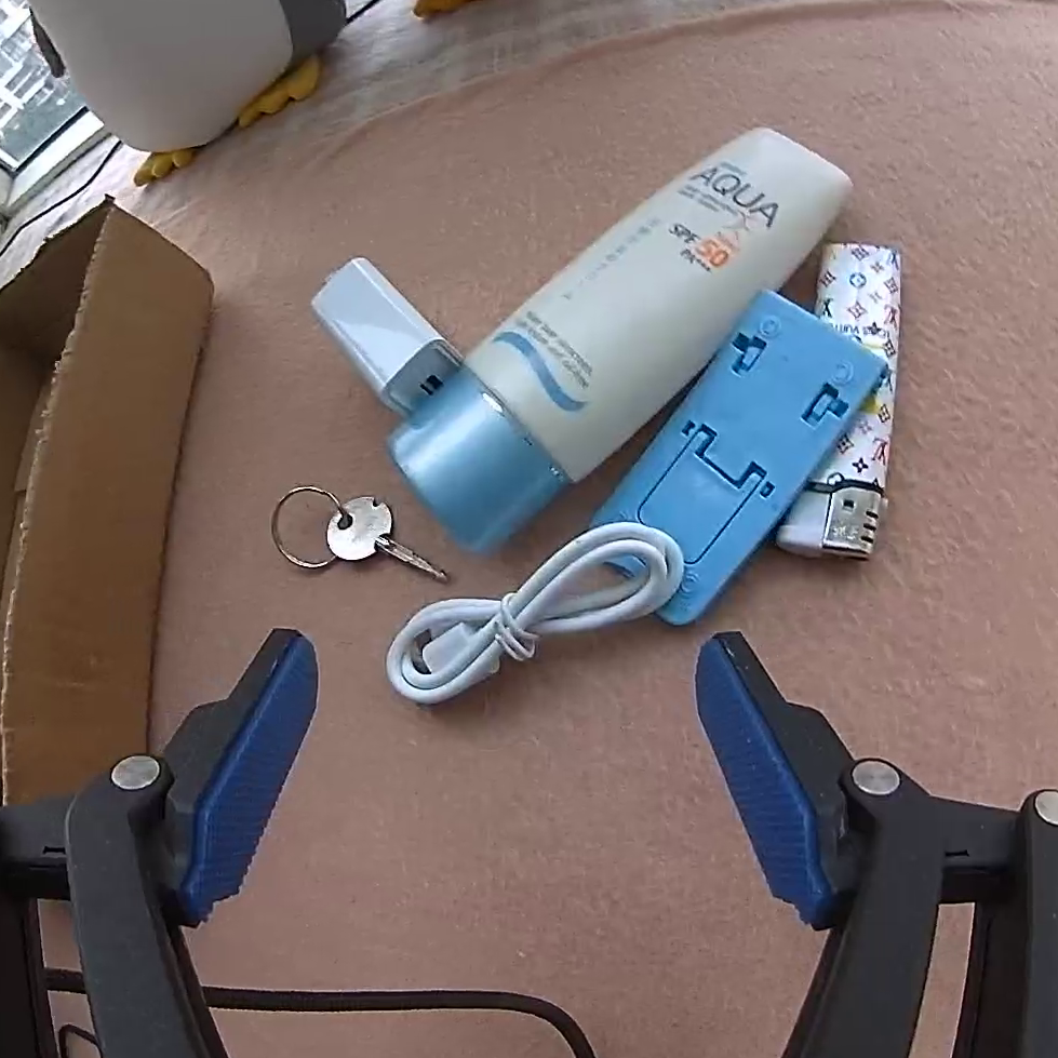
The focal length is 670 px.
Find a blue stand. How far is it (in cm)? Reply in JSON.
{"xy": [750, 451], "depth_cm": 14.3}
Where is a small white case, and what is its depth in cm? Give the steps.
Location: (383, 332)
Endpoints: (351, 362), (413, 307)
Apparent size = √((413 - 351)² + (362 - 307)²) = 83 px
Actual size ≈ 2.2 cm
Distance = focal length × actual size / apparent size = 670 × 2.2 / 83 = 17.8 cm
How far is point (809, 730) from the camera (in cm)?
8.0
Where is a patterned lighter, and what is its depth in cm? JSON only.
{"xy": [872, 439], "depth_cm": 13.4}
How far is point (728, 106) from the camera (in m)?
0.193
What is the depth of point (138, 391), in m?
0.219
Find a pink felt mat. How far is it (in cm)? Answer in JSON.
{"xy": [1042, 256], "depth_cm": 13.4}
